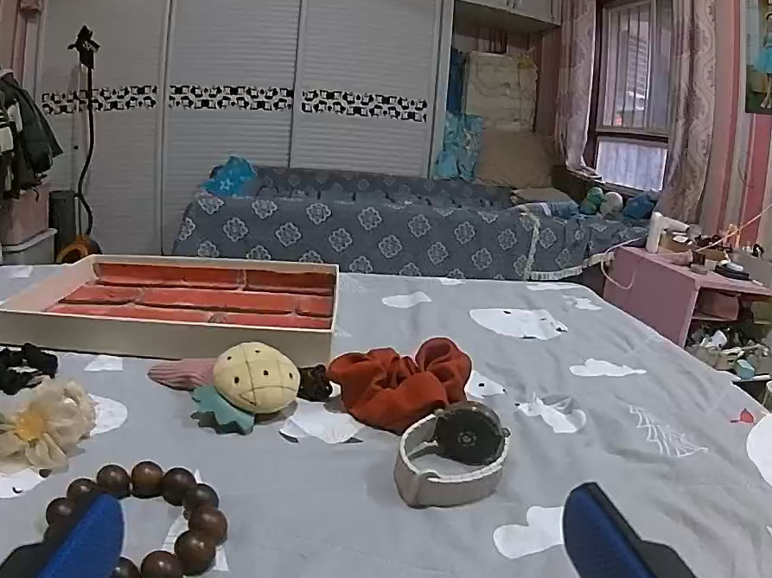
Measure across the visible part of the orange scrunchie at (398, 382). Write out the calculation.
True size ~ 9.5 cm
Opposite edges: (340, 399), (471, 376)
Size in pixels = sqrt((471 - 340)**2 + (399 - 376)**2) = 133 px
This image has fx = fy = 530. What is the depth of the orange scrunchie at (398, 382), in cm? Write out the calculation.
Distance = focal length * true size / size in pixels = 530 * 9.5 / 133 = 37.9 cm
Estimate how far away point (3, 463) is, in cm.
27.9
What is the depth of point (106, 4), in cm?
304.3
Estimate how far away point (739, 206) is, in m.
2.035
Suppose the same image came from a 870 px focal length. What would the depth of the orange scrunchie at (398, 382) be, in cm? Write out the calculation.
Distance = focal length * true size / size in pixels = 870 * 9.5 / 133 = 62.1 cm
